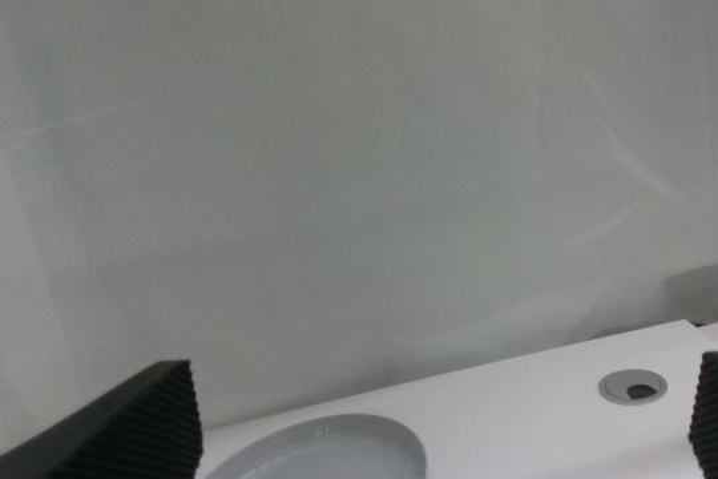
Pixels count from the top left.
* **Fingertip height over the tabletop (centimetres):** 20
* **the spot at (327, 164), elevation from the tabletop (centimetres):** 23
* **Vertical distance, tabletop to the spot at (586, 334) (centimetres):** 0
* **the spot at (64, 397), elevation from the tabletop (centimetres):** 6
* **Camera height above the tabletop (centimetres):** 26
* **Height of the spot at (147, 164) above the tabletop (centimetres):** 26
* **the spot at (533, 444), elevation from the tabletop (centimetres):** 0
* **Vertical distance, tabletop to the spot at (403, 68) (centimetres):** 31
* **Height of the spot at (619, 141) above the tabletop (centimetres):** 20
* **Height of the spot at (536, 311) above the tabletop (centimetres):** 4
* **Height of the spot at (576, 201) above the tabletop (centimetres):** 15
